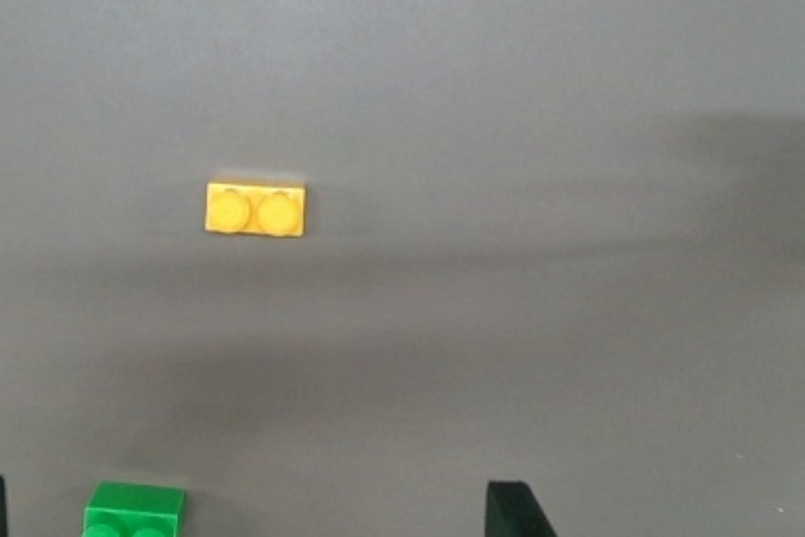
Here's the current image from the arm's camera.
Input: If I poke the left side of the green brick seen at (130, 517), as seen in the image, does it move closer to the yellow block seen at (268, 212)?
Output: Yes
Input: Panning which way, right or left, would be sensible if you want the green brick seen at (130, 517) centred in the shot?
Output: Left
